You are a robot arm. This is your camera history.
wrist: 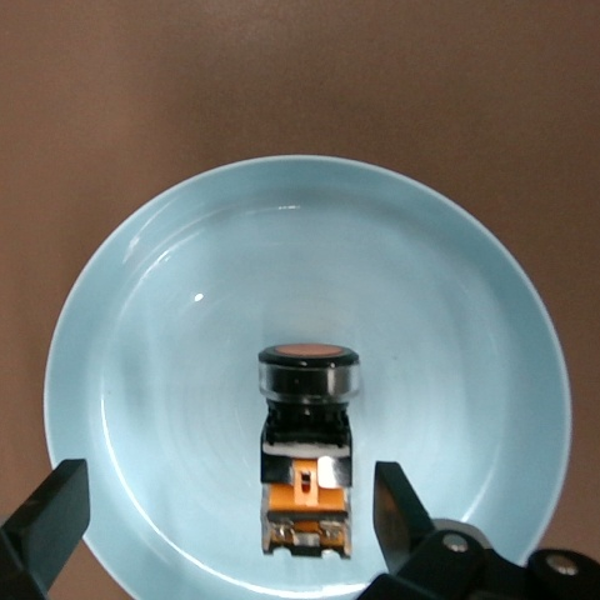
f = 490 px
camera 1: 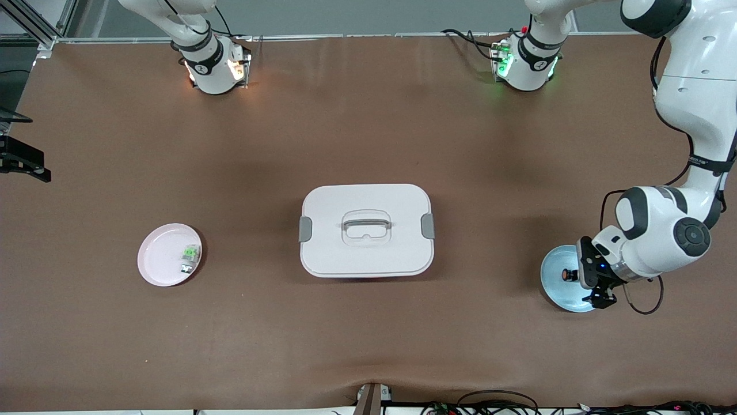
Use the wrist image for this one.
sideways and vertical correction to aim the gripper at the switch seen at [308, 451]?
right: 0.025 m and up: 0.016 m

